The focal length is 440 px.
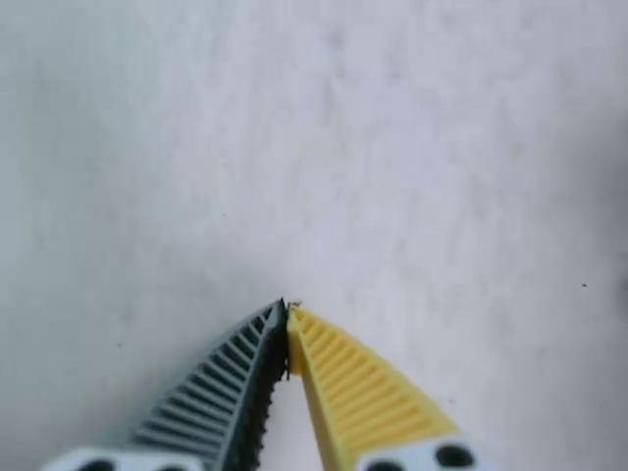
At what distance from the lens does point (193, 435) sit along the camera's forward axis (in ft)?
0.262

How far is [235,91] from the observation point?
156 mm

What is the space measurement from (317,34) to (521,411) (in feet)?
0.468

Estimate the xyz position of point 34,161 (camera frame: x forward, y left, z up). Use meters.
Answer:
(0.152, 0.096, 0.026)

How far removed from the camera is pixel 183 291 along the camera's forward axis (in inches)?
5.63

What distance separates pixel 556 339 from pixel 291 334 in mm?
86

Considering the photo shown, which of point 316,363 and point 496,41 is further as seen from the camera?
point 496,41

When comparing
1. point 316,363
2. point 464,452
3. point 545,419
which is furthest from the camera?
point 545,419

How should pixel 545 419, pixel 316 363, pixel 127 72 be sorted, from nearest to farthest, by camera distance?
pixel 316 363 < pixel 545 419 < pixel 127 72

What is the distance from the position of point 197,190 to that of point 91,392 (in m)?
0.071

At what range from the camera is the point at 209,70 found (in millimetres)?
158

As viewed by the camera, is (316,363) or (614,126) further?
(614,126)

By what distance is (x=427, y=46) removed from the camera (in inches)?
6.26

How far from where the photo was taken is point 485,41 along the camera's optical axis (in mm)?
159

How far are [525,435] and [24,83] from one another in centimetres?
20.4

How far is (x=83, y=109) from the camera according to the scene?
6.12 inches

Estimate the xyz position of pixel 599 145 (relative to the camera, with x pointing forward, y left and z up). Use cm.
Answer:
(15.1, -9.6, 3.1)

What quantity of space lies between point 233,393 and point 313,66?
0.379ft

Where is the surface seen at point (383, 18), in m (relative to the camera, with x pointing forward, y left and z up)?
(0.161, -0.024, 0.079)

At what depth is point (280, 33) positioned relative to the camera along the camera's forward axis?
0.160 metres

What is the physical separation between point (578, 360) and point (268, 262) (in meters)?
0.102

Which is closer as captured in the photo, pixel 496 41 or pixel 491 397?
pixel 491 397

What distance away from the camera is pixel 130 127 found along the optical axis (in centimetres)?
15.4
